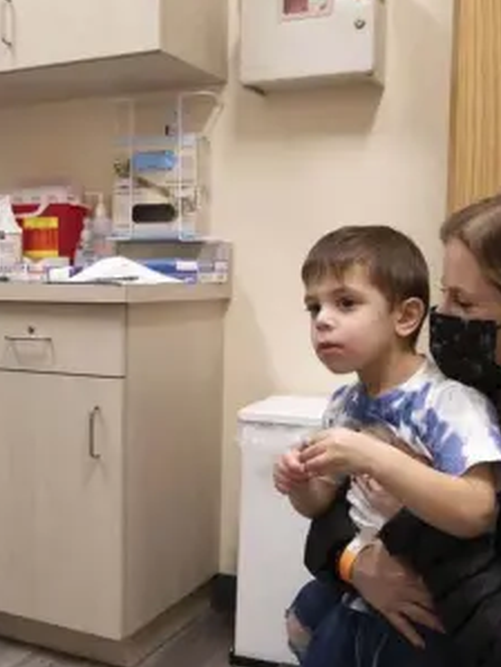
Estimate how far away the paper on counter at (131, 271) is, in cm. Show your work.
Endpoints: (69, 277), (180, 280)
Real size ≈ 23.2 cm
Size in the image = √((180 - 69)² + (280 - 277)²) = 111 px
Focal length ≈ 860 px
Depth = focal length × real size / size in the image = 860 × 23.2 / 111 = 179.7 cm
